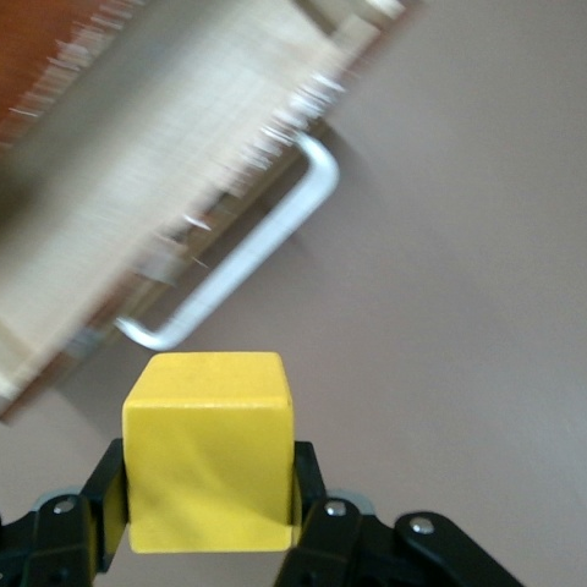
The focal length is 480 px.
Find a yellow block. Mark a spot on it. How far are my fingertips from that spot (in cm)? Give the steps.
Where the fingertips would meet: at (215, 467), depth ≈ 16.4 cm
Yellow block: at (209, 433), depth ≈ 13.7 cm
Forward = object depth - fingertip depth = 13.7 - 16.4 = -2.7 cm
Right of the fingertips ≈ 0.0 cm
Down from the fingertips ≈ -2.0 cm
Distance = √(forward² + right² + down²) = √((-2.7)² + 0.0² + (-2.0)²) = 3.4 cm
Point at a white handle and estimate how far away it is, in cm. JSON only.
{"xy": [314, 186], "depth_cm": 28.2}
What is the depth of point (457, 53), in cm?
42.7
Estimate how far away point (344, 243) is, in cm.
44.3
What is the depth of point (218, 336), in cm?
45.4
